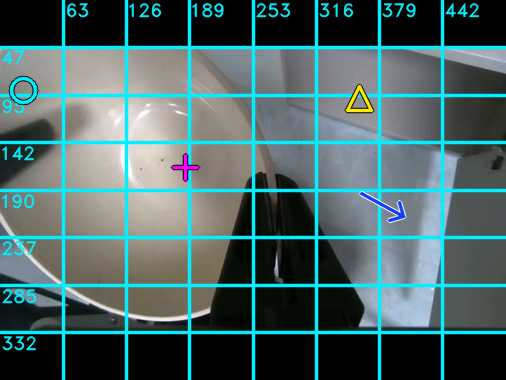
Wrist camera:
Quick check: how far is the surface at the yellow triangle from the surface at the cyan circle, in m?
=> 0.563
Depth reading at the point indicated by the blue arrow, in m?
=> 0.651
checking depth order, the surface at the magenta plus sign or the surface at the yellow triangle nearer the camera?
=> surface at the magenta plus sign
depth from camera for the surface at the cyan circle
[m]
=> 0.130
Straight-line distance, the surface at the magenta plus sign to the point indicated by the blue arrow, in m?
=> 0.648
